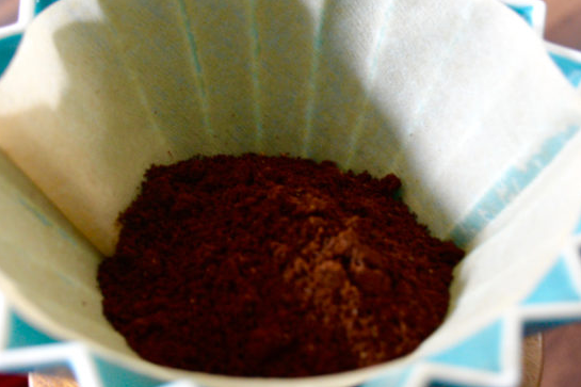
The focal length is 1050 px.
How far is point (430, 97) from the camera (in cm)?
21.4
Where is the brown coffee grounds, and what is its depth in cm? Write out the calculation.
Location: (272, 269)
Edge pixels: (101, 262), (452, 276)
Size in pixels = sqrt((452 - 101)**2 + (276 - 262)**2) = 351 px
True size ~ 6.8 cm
Depth = focal length * true size / size in pixels = 1050 * 6.8 / 351 = 20.3 cm
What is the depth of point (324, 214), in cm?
21.0
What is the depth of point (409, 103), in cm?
21.9
